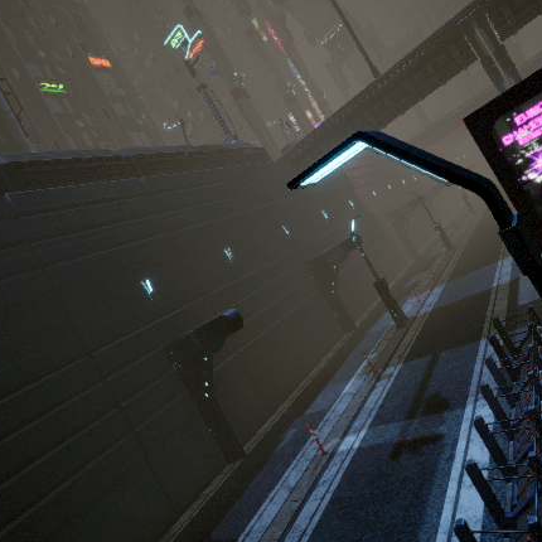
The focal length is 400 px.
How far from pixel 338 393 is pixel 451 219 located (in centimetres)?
4539

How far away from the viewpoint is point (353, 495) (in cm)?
913

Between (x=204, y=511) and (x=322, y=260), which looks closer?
(x=204, y=511)

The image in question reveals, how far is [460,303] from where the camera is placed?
61.1 ft

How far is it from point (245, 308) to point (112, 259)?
263 inches

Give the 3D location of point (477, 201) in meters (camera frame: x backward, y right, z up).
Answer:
(-60.70, 29.46, 10.04)

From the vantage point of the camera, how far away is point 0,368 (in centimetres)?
1066

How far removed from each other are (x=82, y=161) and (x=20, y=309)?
23.9 feet

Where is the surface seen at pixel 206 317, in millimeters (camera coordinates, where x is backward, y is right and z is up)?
(-16959, -2807, -1963)

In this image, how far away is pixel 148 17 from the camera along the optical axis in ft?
142

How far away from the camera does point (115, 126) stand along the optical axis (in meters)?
32.7

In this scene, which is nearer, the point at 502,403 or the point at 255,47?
the point at 502,403

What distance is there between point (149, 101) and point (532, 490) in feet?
156

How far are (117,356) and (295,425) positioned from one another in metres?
6.90

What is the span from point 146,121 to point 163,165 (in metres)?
21.2

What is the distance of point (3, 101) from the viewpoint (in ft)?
62.5

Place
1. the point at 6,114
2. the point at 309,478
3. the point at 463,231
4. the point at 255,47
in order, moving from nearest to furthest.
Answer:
the point at 309,478 < the point at 6,114 < the point at 463,231 < the point at 255,47

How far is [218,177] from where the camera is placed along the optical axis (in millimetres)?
21920

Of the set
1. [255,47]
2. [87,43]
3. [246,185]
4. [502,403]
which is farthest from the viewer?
[255,47]

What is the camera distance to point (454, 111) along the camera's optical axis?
178 ft

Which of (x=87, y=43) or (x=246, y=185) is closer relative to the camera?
(x=246, y=185)

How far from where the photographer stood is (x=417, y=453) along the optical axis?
948 cm

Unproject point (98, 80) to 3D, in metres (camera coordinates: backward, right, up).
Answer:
(-32.30, -14.10, 15.55)
